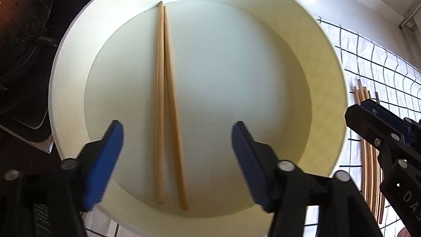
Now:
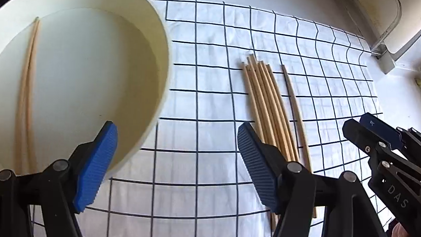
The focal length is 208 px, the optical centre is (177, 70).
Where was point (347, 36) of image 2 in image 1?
[414, 71]
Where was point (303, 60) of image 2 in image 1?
[387, 89]
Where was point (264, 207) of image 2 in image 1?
hidden
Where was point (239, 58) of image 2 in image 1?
[351, 82]
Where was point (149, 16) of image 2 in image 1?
[309, 33]
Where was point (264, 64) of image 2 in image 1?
[367, 90]
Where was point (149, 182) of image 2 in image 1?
hidden
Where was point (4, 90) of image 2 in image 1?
[124, 91]
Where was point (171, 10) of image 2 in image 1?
hidden
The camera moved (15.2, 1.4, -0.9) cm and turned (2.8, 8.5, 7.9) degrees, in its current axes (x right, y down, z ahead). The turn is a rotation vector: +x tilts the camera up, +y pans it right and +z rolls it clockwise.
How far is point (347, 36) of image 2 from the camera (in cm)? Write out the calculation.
Same point in image 1: (414, 71)
Lens distortion: too large to triangulate
Depth ≈ 32.3 cm
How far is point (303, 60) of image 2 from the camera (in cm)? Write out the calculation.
Same point in image 1: (387, 89)
Lens distortion: too large to triangulate
Depth ≈ 31.1 cm
